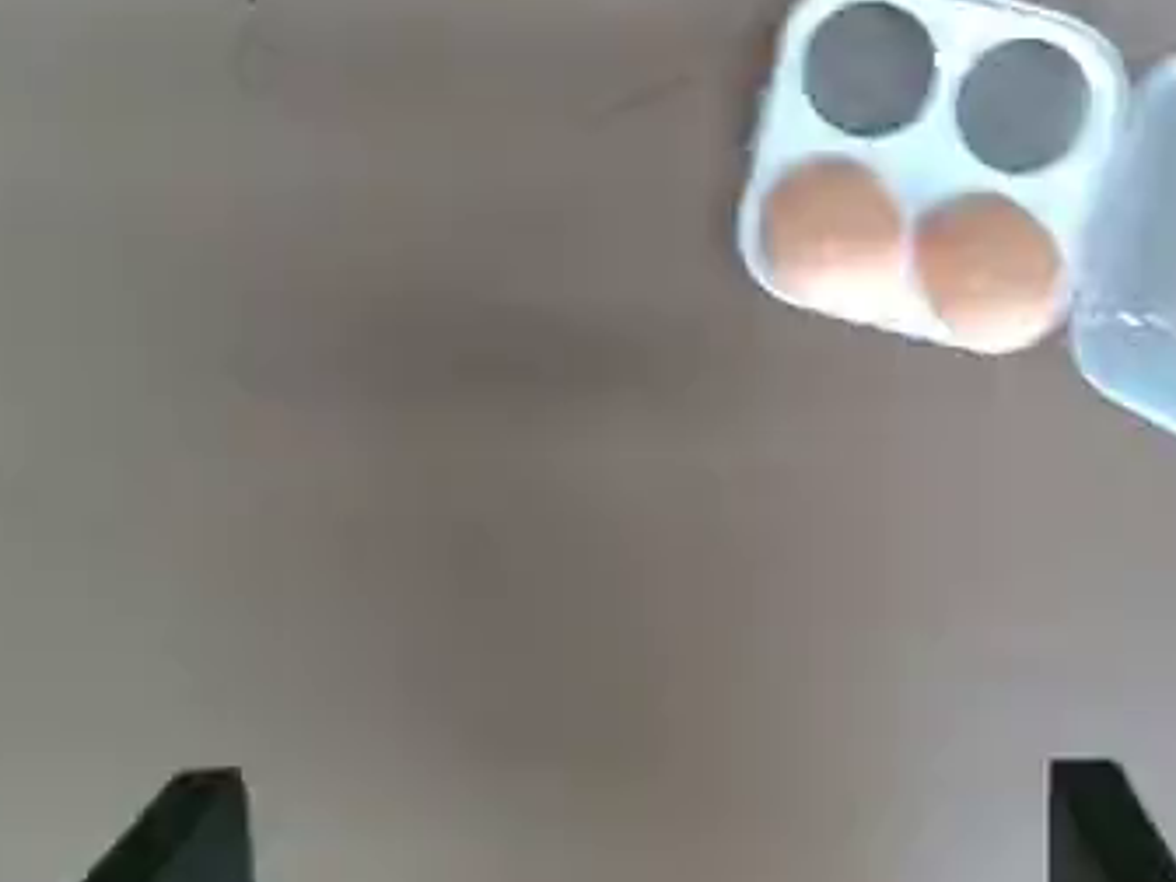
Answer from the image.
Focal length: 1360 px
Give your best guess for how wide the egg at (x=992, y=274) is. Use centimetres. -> about 4 cm
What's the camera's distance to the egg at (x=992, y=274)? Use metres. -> about 0.39 m
